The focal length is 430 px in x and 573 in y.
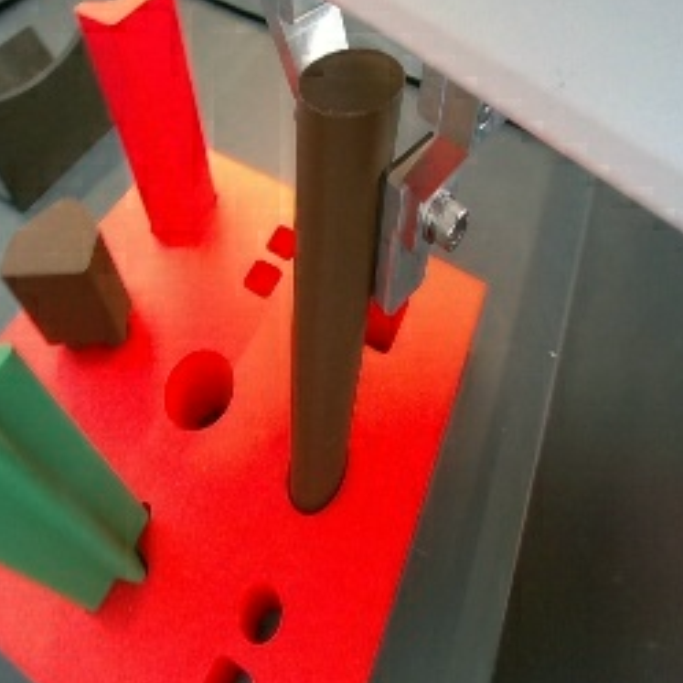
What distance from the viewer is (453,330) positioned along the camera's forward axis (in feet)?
0.776

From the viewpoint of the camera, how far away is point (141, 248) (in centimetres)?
25.9

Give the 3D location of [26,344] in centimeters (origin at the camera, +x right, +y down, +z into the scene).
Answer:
(-17.0, 0.1, 22.8)

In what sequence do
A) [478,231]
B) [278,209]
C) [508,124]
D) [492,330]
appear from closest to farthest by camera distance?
[278,209] < [492,330] < [478,231] < [508,124]

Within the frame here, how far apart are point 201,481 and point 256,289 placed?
98 millimetres

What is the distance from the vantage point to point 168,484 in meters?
0.197

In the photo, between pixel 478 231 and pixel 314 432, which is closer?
pixel 314 432

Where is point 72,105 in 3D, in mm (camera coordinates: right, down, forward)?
(-227, -150, 357)

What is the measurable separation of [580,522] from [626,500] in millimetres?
26

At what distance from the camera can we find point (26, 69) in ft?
1.303

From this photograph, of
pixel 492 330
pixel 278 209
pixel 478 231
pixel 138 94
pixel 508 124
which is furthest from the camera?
pixel 508 124

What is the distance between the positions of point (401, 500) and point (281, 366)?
0.078 m

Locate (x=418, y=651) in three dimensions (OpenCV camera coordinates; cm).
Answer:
(3.8, 11.5, 21.2)

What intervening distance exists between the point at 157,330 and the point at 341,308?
14.2cm

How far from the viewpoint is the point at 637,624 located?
14.7 centimetres

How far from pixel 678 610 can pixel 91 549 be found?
0.636 ft

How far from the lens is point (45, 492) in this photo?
119 mm

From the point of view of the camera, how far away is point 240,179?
0.944ft

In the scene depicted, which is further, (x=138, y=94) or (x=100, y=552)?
(x=138, y=94)

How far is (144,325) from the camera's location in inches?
9.22

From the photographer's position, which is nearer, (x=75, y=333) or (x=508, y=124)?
(x=75, y=333)

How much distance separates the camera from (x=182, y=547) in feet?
0.606

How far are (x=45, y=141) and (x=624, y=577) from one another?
1.435ft
